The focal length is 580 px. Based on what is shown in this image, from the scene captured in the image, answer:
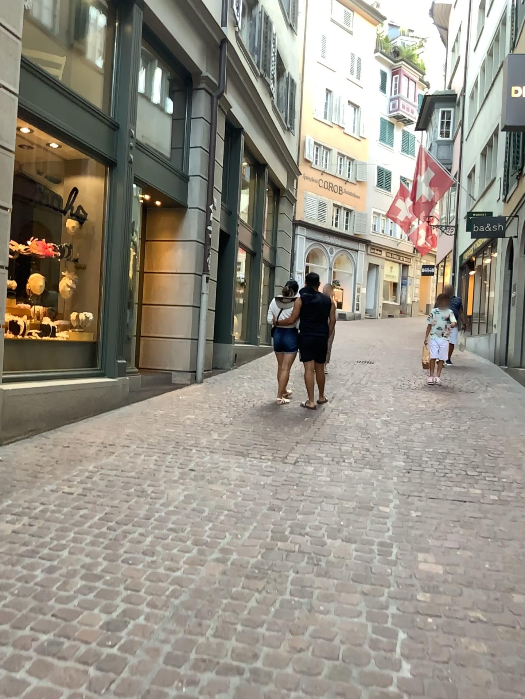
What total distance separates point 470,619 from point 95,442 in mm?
3270

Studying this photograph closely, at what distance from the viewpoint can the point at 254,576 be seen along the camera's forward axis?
2.71 m

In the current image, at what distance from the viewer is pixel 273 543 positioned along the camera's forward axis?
3.08 metres

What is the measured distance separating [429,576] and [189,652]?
1.24 metres

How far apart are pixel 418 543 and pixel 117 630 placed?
1647 millimetres

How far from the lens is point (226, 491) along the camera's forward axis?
382 centimetres

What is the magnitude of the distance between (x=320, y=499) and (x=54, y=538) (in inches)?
63.5

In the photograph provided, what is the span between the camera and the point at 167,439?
4.95m

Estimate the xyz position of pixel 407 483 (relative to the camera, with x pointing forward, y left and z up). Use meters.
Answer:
(4.11, -1.03, -1.00)

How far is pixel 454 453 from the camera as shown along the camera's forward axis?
16.2 feet

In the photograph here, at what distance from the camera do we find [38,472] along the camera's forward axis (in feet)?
13.2

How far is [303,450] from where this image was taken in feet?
15.9

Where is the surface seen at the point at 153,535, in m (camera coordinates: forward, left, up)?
(3.11, 0.58, -1.03)

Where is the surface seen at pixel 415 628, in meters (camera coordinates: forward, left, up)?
(2.33, -0.62, -1.15)

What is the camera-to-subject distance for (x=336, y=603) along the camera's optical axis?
8.18 ft

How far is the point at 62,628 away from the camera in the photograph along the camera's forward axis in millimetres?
2242
